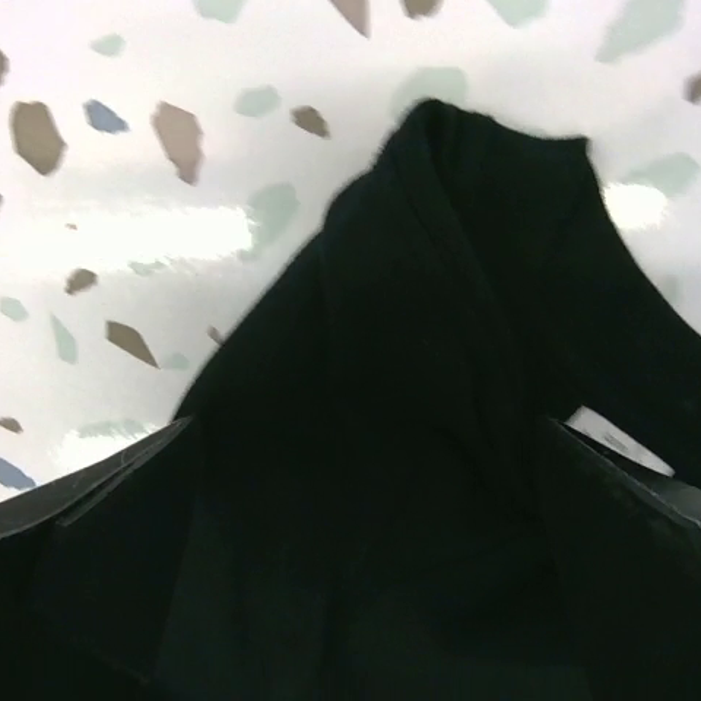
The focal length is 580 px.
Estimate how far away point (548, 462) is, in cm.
13.5
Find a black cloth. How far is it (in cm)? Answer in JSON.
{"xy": [468, 300], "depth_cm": 14.5}
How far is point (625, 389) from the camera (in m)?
0.151
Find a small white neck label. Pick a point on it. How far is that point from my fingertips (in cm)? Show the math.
Where the fingertips would meet: at (365, 428), depth ≈ 14.9 cm
Small white neck label: at (587, 419), depth ≈ 15.5 cm
Forward = object depth - fingertip depth = 15.5 - 14.9 = 0.6 cm
Right of the fingertips ≈ 6.0 cm
Down from the fingertips ≈ -0.2 cm
Straight-line distance = √(forward² + right² + down²) = √(0.6² + 6.0² + (-0.2)²) = 6.0 cm
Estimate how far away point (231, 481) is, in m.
0.165
